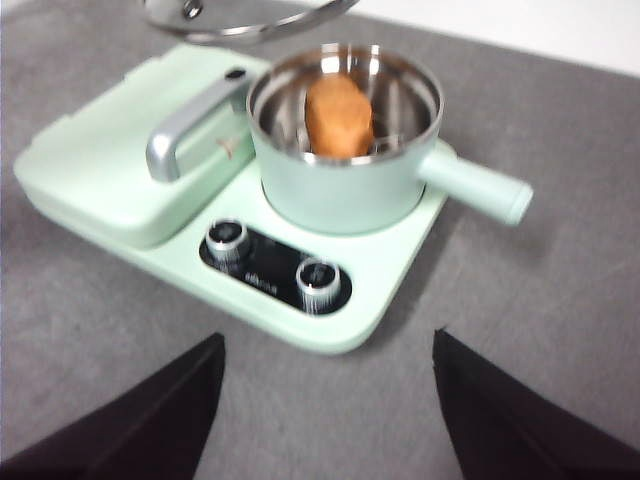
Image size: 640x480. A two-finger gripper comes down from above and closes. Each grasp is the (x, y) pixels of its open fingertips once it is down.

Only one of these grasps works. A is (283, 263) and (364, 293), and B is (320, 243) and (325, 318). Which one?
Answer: A

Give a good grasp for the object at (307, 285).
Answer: [[282, 288], [353, 285]]

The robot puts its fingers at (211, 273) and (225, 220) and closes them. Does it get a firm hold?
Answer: Yes

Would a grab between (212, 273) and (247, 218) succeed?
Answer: No

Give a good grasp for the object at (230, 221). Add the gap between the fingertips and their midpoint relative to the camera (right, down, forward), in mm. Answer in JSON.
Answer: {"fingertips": [[202, 231], [256, 261]], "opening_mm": 58, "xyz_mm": [-81, 6, 370]}

